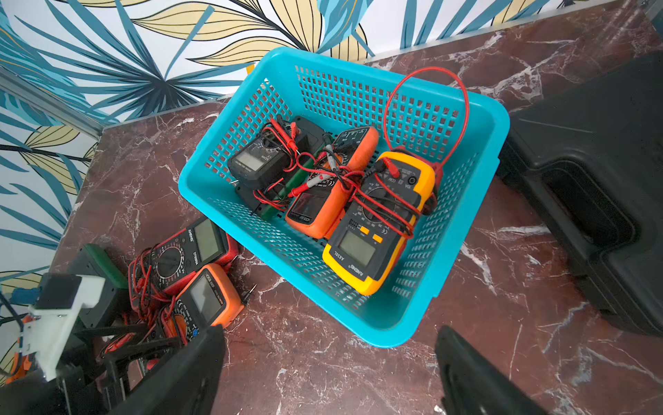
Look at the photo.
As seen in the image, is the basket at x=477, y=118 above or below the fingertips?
above

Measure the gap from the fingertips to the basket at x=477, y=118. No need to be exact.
11 in

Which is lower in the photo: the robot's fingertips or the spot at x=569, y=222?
the robot's fingertips

